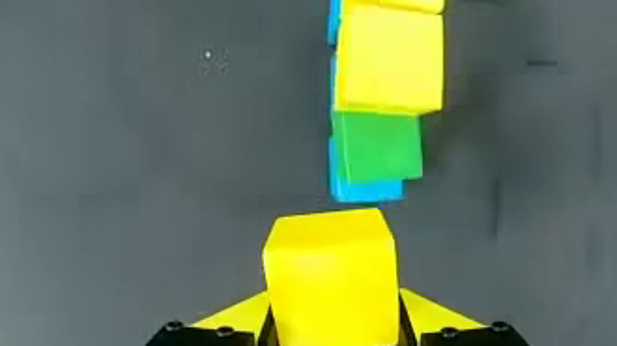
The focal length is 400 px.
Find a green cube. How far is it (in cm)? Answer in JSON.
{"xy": [380, 146], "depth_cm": 14.4}
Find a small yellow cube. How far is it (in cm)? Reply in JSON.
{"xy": [391, 47], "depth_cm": 11.5}
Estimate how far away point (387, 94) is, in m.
0.115
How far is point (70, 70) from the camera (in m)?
0.180
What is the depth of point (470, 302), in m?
0.216
